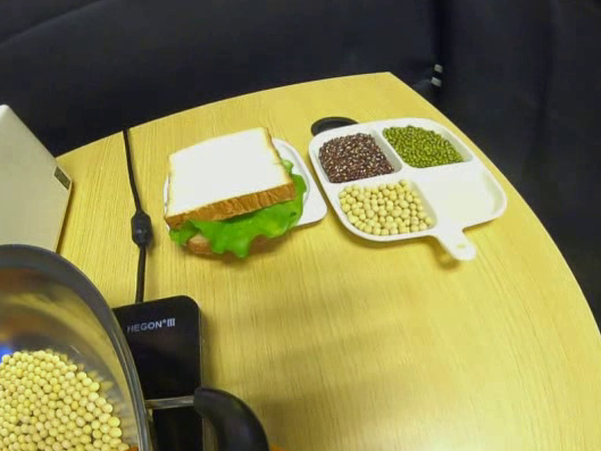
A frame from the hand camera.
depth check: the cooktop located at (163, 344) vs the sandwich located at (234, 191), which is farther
the sandwich
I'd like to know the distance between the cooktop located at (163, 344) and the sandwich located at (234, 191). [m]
~0.133 m
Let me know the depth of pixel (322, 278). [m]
~0.267 m
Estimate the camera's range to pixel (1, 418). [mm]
~142 mm
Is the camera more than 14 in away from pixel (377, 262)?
no
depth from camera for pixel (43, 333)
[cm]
~17.7 cm
